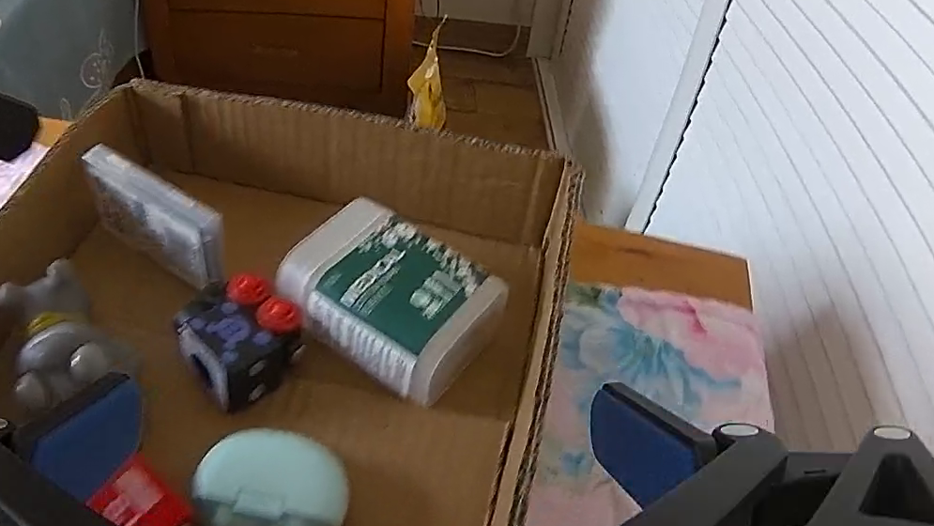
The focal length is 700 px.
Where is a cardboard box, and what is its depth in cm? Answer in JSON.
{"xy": [441, 474], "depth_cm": 27.0}
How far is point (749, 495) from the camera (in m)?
0.070
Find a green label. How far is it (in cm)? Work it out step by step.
Position in the image: (400, 280)
Endpoints: (352, 249), (452, 315)
Size in pixels = √((452 − 352)² + (315 − 249)²) = 120 px
Real size ≈ 5.3 cm
Depth = focal length × real size / size in pixels = 700 × 5.3 / 120 = 30.9 cm
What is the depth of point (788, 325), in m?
0.466
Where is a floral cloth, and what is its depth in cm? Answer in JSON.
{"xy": [692, 356], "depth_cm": 33.2}
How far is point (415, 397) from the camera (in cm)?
28.4
